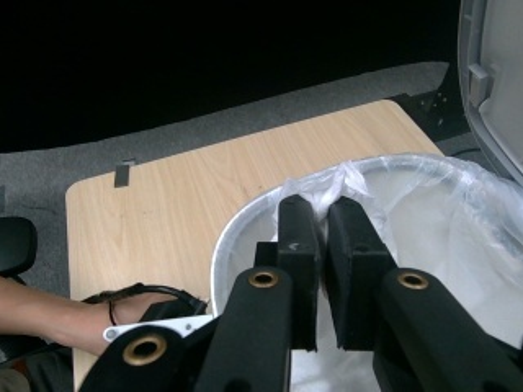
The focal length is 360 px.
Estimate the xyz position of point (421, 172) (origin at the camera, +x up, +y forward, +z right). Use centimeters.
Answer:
(1.8, 26.1, 12.0)

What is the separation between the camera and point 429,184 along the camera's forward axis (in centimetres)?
26.2

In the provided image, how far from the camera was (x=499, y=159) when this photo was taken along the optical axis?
229 millimetres

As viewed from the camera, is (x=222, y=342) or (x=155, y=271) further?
(x=155, y=271)

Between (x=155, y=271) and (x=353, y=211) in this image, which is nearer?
(x=353, y=211)

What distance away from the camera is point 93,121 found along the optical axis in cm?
127.5

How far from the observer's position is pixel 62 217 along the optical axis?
1.332 meters

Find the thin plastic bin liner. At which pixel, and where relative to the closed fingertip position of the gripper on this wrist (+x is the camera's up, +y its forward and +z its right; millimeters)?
[460, 246], offset (-29, 144, 133)

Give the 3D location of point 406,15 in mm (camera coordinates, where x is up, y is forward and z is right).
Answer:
(737, 1411, 590)

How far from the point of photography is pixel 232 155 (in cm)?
59.6

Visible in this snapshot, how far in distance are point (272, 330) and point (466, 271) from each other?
0.257 metres

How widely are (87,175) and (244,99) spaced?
69.6 cm

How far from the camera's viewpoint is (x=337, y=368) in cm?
10.4

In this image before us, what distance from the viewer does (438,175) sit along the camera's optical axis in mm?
257

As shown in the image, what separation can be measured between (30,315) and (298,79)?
132.8 cm

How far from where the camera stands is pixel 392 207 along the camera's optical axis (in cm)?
27.7

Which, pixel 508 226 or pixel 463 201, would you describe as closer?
pixel 508 226

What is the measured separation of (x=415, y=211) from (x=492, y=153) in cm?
7.2
